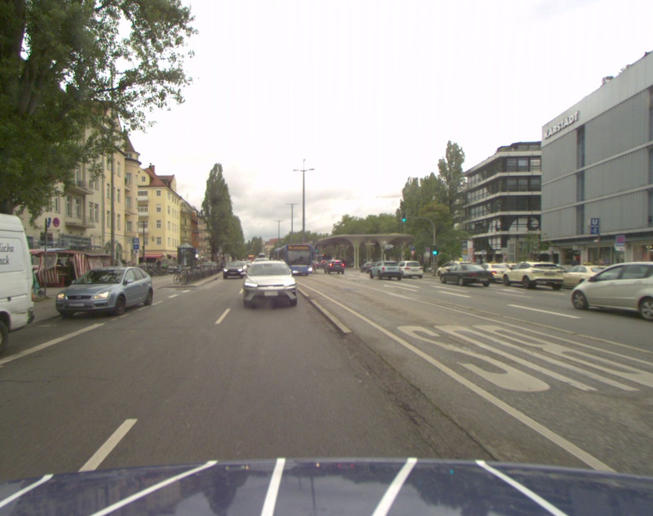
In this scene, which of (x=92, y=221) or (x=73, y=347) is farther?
(x=92, y=221)

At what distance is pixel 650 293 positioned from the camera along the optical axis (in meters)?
11.2

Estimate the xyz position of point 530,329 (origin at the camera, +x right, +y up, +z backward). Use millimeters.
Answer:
(4856, -1762, -10087)

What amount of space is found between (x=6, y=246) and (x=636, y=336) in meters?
13.2

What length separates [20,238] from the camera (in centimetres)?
679

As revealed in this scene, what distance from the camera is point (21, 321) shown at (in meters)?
6.60

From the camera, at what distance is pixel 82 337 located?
8.37 metres

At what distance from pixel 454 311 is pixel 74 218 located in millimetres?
41698

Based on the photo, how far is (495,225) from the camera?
264 feet

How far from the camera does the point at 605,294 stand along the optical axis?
12718mm

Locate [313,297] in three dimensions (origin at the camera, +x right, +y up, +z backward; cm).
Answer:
(-65, -164, -1593)

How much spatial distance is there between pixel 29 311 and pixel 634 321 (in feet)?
52.0

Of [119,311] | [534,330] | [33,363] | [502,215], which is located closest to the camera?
[33,363]

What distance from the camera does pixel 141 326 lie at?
31.7 ft

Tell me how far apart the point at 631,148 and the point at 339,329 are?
4608cm

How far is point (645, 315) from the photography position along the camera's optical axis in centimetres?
1140

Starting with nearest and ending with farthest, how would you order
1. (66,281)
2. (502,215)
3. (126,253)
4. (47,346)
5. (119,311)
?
(47,346) → (119,311) → (66,281) → (126,253) → (502,215)

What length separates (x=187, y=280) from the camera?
26268 millimetres

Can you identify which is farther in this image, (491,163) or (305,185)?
(491,163)

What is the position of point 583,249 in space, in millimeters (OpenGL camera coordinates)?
(31317, 988, -52500)

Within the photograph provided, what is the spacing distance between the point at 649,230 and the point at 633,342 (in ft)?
127

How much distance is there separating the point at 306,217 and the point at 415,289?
34.8m

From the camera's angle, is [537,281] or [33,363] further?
[537,281]
